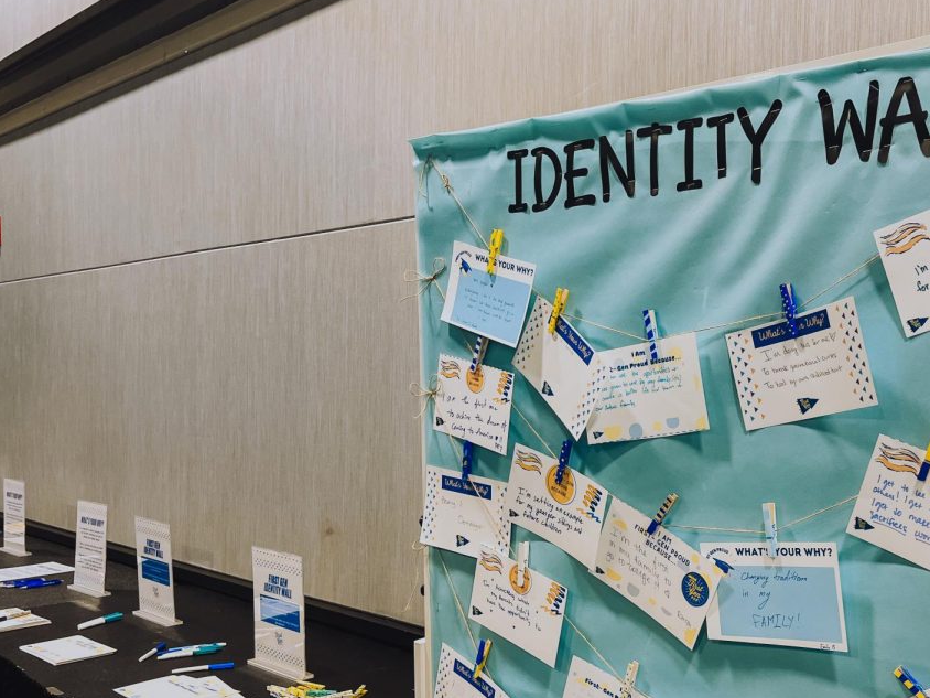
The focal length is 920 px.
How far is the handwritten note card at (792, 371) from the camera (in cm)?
107.2
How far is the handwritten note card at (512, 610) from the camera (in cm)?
133.2
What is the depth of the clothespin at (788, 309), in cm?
107.0
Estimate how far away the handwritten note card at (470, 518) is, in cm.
140.6
